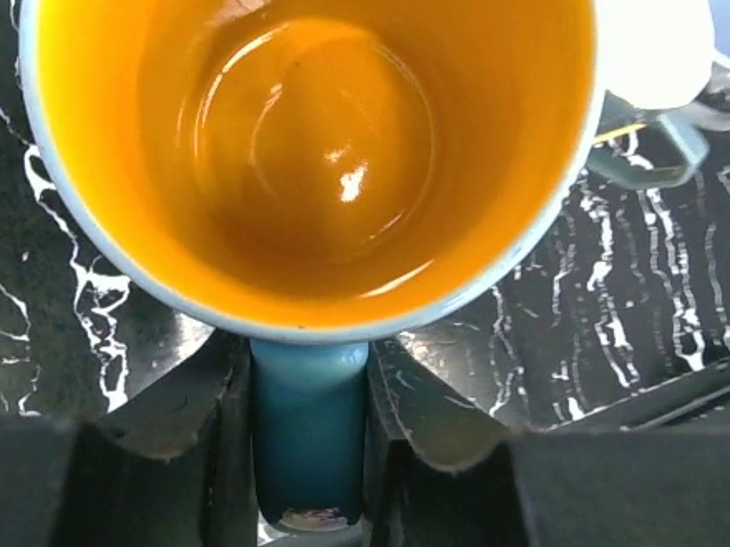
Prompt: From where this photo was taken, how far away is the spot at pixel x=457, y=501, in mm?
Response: 50 mm

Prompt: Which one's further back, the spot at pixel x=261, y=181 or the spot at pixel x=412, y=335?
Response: The spot at pixel x=412, y=335

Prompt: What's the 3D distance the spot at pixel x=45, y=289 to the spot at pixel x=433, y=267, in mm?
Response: 211 mm

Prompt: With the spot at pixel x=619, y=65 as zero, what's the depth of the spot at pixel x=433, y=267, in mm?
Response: -151 mm

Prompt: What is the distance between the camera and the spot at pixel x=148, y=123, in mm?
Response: 124 mm

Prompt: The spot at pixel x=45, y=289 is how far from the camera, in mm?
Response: 262 mm

